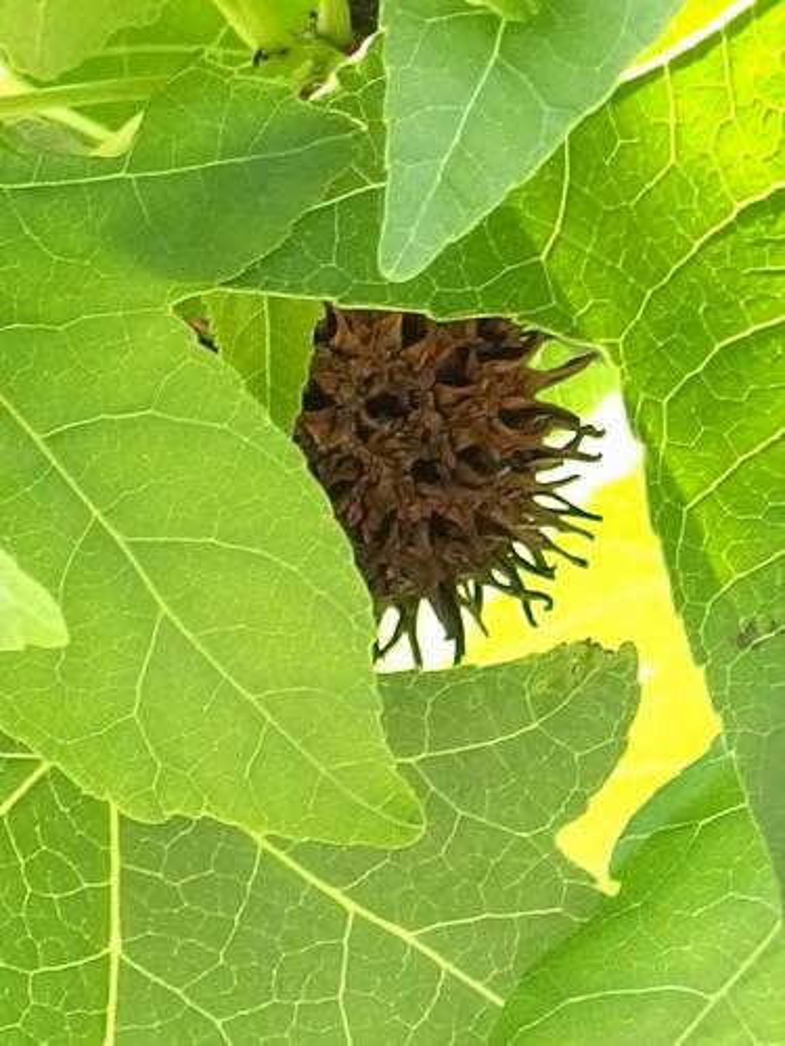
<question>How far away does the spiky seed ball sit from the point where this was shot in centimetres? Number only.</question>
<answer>29.4</answer>
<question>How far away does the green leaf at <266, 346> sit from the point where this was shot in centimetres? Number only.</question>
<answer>26.1</answer>
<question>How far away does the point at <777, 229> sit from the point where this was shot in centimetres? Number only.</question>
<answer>24.9</answer>
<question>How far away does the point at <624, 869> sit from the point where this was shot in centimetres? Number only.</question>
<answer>28.5</answer>
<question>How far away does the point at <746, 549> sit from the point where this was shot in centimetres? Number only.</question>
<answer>25.2</answer>
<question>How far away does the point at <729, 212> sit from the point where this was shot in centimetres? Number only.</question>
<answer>25.0</answer>
